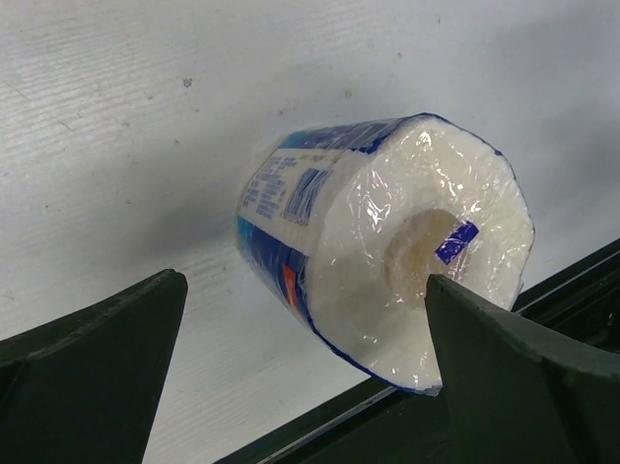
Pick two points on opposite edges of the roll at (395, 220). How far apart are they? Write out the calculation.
Real span ≈ 9.6 cm
Opposite edges: (305, 326), (472, 133)
Span in pixels = √((472 − 305)² + (326 − 133)²) = 255 px
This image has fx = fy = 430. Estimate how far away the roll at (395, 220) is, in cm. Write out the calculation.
Depth = focal length × real span ÷ span in pixels = 430 × 9.6 ÷ 255 = 16.2 cm
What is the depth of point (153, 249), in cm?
23.1
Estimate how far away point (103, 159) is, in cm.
21.2
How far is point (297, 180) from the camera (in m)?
0.178
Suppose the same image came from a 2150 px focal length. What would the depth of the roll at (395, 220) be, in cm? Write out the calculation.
Depth = focal length × real span ÷ span in pixels = 2150 × 9.6 ÷ 255 = 80.9 cm
